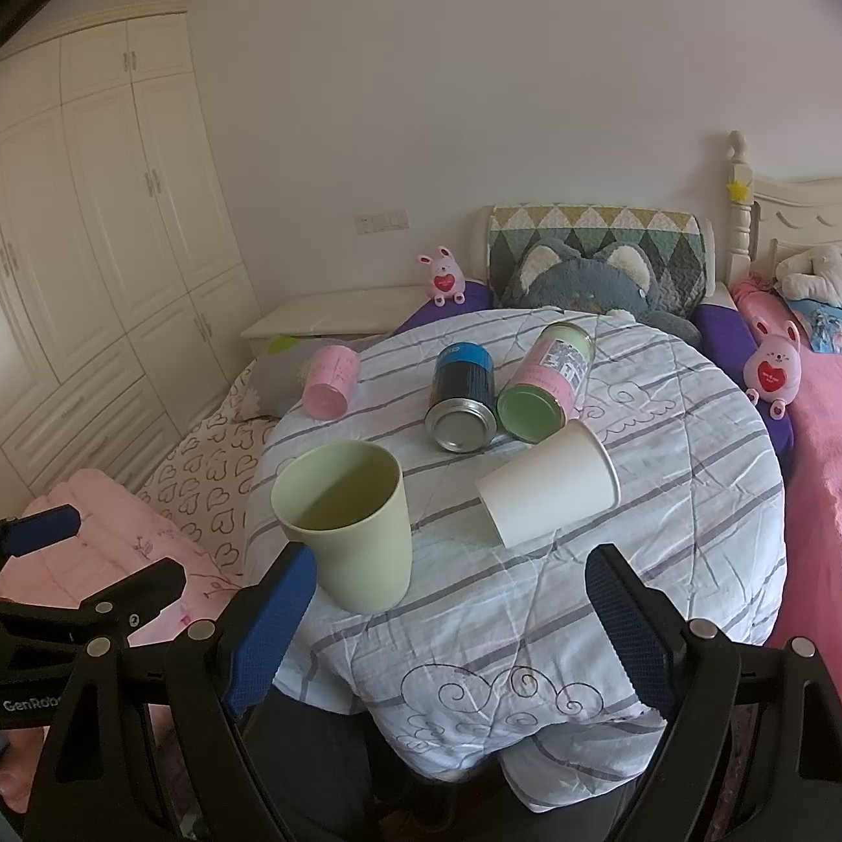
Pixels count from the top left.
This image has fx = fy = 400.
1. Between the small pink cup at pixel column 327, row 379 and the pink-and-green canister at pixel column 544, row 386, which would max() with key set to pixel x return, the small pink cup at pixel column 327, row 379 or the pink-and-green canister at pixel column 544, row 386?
The pink-and-green canister.
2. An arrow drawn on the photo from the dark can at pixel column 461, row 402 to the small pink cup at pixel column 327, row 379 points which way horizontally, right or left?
Left.
